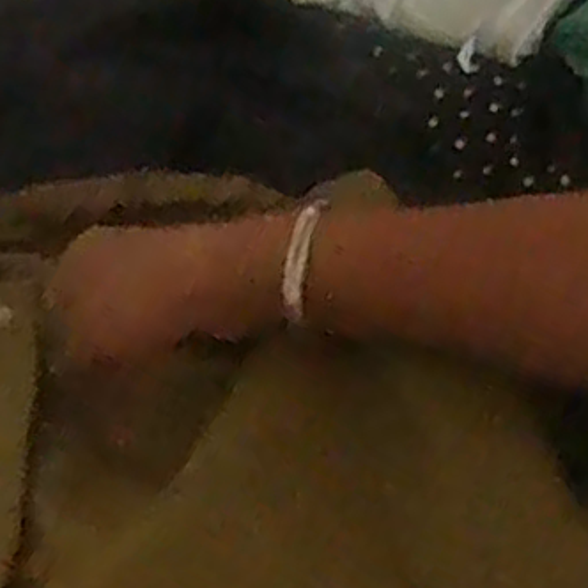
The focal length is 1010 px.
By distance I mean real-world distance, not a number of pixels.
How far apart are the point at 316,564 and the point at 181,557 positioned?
0.051 meters

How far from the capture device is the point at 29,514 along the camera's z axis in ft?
1.325

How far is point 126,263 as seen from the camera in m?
0.436

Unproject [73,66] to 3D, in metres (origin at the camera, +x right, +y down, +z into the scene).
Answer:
(-0.126, -0.132, 0.612)

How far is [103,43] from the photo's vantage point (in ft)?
2.013

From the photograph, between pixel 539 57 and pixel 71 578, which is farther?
pixel 539 57

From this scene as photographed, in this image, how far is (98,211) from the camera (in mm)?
518

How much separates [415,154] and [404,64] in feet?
0.205

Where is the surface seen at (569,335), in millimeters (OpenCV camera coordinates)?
(104, 16, 371)

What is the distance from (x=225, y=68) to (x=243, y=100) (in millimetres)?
23

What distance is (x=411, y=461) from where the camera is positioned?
0.397 m

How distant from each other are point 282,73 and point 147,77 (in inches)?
3.08

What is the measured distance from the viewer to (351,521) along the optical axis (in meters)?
0.390

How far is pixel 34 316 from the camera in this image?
0.481 m

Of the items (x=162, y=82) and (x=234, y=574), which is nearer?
(x=234, y=574)

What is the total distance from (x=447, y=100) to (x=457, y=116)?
13 mm

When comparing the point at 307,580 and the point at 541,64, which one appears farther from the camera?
the point at 541,64

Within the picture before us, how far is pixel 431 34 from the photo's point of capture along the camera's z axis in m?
0.612

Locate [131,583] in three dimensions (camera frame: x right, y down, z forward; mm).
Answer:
(-59, 108, 379)

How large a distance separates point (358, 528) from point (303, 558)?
0.079ft

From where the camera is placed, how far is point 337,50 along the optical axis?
0.619m
